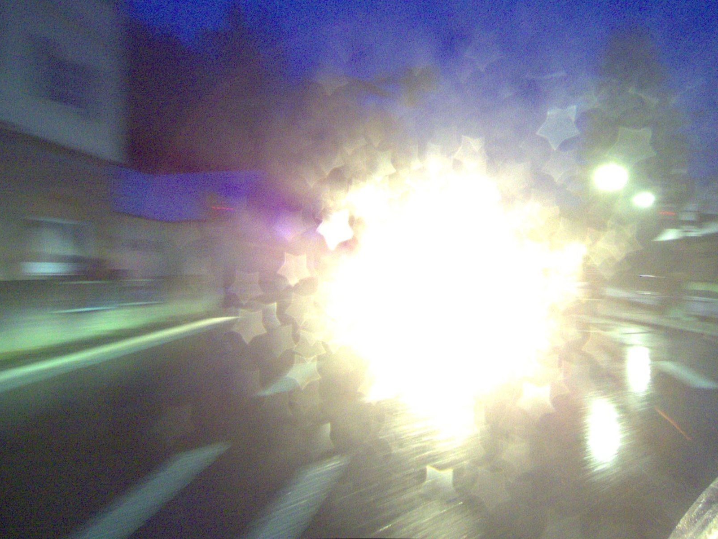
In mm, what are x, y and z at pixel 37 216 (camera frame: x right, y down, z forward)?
(-7308, -1158, 10258)

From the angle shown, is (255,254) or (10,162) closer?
(10,162)

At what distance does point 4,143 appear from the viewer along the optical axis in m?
9.05

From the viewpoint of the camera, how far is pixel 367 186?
4753 cm

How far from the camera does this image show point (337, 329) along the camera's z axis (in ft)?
30.2

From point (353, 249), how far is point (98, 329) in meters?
44.4

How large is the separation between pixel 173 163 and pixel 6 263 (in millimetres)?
40231

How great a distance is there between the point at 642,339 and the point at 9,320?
418 inches

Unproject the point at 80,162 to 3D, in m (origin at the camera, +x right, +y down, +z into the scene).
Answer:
(-6.92, -2.56, 11.18)

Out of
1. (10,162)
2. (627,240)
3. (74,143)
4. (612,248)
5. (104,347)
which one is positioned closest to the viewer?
(104,347)

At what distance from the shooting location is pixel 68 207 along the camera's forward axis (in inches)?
433

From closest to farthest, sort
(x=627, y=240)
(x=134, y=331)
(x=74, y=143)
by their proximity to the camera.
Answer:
(x=134, y=331)
(x=74, y=143)
(x=627, y=240)

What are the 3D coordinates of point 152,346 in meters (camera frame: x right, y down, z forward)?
(-4.23, 1.52, 9.24)

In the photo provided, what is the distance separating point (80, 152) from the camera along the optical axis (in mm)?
11152

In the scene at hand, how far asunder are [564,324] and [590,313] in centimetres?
259

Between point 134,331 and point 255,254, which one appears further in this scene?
point 255,254

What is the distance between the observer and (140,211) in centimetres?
2333

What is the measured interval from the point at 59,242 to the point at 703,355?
48.0 feet

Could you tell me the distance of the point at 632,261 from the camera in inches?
1809

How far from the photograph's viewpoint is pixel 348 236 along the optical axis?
49663 millimetres

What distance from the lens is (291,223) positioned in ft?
118

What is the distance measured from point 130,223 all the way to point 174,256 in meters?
3.49
